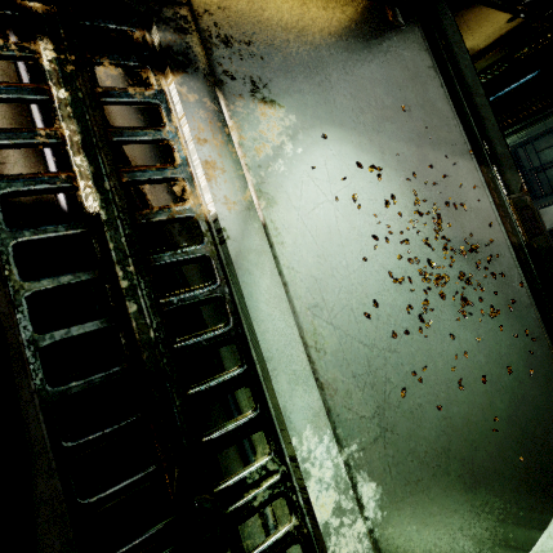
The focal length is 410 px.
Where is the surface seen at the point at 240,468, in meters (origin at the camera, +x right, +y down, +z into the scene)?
(-0.10, 0.51, 1.10)

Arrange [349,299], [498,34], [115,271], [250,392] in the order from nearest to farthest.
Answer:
[115,271] → [250,392] → [349,299] → [498,34]

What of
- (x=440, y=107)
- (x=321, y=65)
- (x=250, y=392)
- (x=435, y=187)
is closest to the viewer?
(x=250, y=392)

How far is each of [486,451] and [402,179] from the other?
1.16 m

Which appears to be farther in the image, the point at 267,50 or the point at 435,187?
the point at 435,187

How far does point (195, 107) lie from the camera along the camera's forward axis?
126 cm

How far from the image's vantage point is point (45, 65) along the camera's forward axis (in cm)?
103

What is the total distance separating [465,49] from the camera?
8.87ft

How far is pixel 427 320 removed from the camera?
5.72ft

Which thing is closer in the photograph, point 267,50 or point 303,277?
point 303,277

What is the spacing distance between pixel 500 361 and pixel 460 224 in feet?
2.13

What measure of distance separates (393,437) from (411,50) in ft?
6.43

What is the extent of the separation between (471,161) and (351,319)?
1.39 m

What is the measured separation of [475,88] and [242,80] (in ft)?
5.95

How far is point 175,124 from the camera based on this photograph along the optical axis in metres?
1.24

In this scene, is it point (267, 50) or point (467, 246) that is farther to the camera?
point (467, 246)

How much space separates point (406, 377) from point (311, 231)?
640 millimetres

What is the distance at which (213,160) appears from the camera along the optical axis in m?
1.25

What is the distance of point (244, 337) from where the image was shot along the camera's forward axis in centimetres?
120

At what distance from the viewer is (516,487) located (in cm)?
181

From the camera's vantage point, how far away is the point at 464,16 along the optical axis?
3797 mm

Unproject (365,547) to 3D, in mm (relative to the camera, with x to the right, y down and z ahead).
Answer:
(247, 776, 1245)

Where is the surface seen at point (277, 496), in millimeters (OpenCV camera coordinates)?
(-3, 597, 1145)
